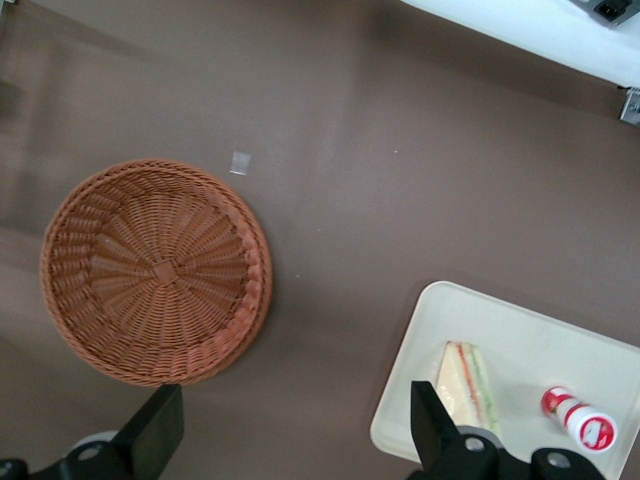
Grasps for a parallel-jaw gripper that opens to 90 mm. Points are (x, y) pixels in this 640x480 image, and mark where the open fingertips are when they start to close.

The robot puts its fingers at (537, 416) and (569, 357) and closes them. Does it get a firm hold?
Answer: No

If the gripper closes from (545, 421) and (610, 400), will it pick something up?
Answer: Yes

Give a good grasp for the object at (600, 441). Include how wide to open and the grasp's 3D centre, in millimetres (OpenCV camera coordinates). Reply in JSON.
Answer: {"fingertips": [[562, 441], [597, 399]], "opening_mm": 73, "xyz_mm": [342, 233, 513]}

